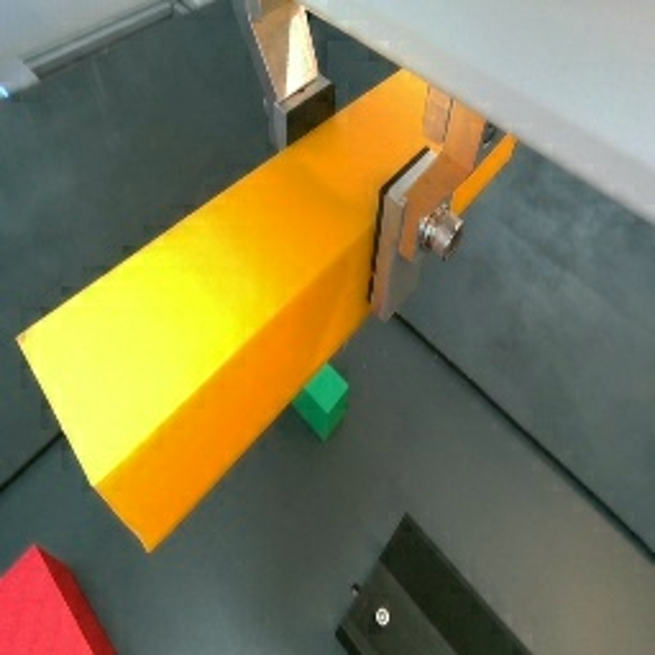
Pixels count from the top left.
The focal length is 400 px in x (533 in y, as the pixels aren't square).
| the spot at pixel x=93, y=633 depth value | 28.4 cm. |
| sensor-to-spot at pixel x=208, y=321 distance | 10.8 cm. |
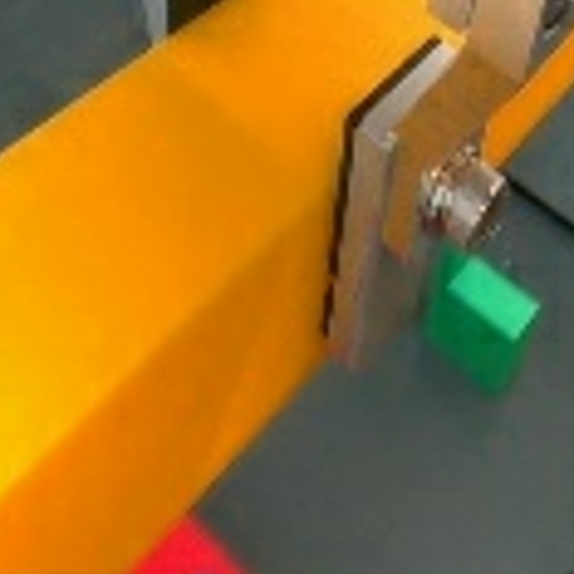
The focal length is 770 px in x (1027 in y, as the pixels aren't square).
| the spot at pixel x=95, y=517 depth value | 11.4 cm. |
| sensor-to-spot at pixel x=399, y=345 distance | 53.4 cm. |
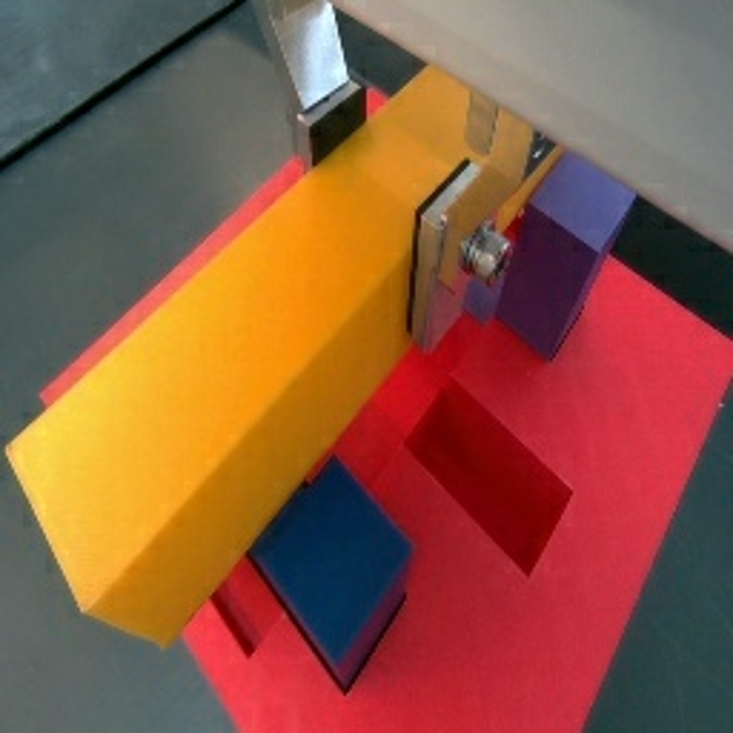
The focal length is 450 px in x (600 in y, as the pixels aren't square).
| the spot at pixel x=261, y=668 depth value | 15.6 cm. |
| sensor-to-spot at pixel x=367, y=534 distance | 11.9 cm. |
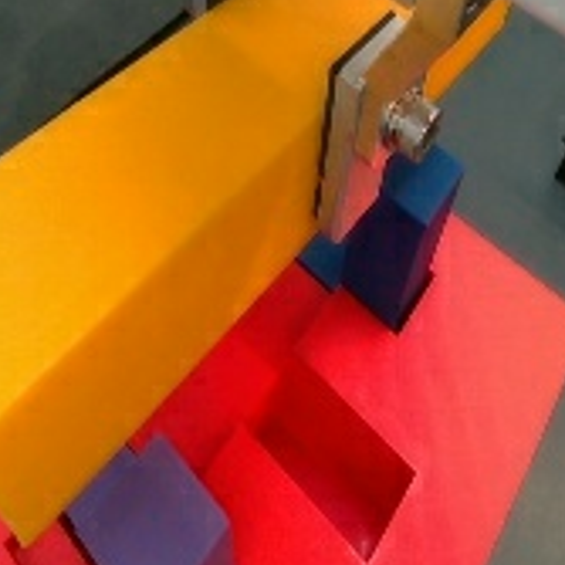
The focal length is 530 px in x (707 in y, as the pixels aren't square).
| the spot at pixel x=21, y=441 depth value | 8.1 cm. |
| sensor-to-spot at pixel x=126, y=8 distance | 37.7 cm. |
